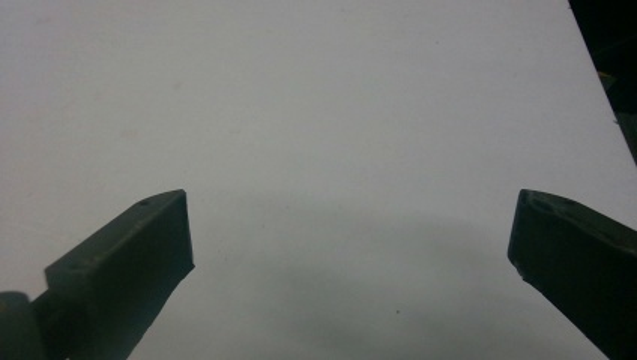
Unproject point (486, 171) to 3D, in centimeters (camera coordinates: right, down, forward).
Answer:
(8.2, -0.4, 15.8)

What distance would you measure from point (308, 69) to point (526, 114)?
129mm

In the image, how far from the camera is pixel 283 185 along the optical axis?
156 millimetres

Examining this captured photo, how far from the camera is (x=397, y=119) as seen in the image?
0.588ft

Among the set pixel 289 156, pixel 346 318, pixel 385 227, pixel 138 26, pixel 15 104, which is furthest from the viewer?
pixel 138 26

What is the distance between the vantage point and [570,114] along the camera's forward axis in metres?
0.179

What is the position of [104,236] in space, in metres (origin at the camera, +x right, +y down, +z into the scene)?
(-0.045, 0.012, 0.069)

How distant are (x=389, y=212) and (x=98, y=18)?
0.941ft

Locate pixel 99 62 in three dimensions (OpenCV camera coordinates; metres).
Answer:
(-0.151, -0.083, 0.226)

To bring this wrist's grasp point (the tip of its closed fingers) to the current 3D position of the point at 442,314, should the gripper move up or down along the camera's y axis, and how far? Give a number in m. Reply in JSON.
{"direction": "down", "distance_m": 0.041}

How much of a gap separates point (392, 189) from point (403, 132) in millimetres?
38

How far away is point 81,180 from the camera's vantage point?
0.527ft

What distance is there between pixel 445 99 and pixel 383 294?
0.396 ft

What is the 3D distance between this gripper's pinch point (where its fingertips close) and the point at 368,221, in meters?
0.035

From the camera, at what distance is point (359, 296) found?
0.125m

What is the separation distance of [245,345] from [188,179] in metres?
0.083

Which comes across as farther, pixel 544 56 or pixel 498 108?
pixel 544 56

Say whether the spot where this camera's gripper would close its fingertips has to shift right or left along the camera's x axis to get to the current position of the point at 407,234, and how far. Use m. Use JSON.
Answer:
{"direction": "right", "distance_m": 0.030}

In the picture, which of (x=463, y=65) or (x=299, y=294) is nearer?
(x=299, y=294)

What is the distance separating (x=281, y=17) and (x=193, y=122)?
121 millimetres

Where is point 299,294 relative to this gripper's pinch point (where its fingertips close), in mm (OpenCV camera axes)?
(-16, 36, 13)

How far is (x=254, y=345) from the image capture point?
0.115 meters

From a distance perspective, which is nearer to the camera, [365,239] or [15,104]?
[365,239]

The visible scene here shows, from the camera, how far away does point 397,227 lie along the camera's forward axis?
5.57 inches

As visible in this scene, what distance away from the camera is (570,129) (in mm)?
173

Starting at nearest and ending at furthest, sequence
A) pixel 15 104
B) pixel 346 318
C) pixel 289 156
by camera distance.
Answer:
pixel 346 318, pixel 289 156, pixel 15 104

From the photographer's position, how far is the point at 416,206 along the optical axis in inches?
5.79
